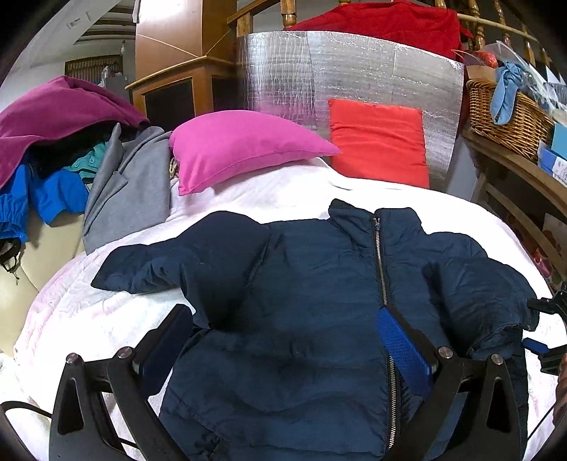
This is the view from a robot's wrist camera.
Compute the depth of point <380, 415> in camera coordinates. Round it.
Approximately 6in.
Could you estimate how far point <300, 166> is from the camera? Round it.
The camera is 22in from point <300, 166>.
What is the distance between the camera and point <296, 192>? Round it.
The camera is 21in from point <296, 192>.
